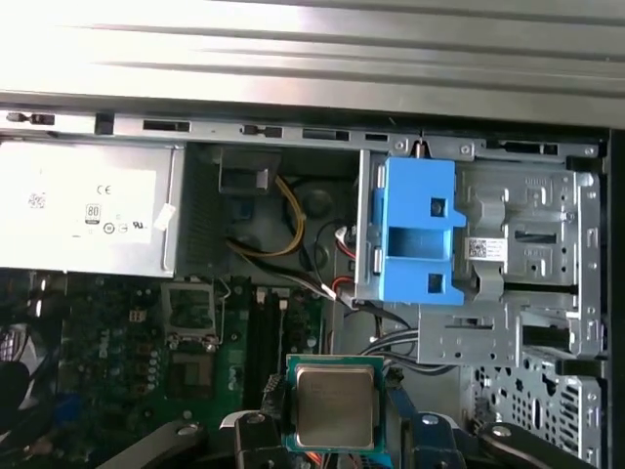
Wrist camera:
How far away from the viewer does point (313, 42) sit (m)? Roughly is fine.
Approx. 0.22 m.

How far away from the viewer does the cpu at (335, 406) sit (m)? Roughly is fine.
Approx. 0.15 m.

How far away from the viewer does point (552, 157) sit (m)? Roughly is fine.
Approx. 0.22 m.

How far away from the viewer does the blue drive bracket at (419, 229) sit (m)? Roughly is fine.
Approx. 0.22 m.

